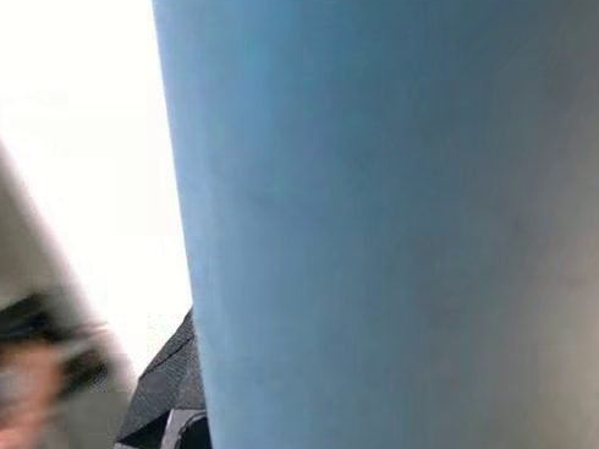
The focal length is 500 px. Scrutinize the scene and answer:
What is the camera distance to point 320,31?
3.8cm

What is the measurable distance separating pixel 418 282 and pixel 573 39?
25mm

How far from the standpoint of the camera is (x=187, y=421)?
0.070 metres

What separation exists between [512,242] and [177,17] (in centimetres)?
3.5

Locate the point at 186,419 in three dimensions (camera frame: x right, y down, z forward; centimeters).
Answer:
(-1.6, 2.8, 7.1)

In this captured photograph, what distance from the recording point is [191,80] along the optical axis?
43 millimetres

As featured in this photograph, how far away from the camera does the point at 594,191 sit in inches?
1.71

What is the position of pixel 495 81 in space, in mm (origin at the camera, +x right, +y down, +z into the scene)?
(17, -12, 41)

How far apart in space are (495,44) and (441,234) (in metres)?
0.017

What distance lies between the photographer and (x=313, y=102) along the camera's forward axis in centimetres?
4.0

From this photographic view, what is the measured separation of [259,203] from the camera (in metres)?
0.046

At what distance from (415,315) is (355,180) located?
0.053ft

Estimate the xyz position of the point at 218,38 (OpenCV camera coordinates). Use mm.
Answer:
(-7, -15, 40)

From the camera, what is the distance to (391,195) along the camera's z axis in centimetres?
4.1

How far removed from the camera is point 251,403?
0.201 feet

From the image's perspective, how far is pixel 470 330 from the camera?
0.166ft

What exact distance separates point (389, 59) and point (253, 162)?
15mm
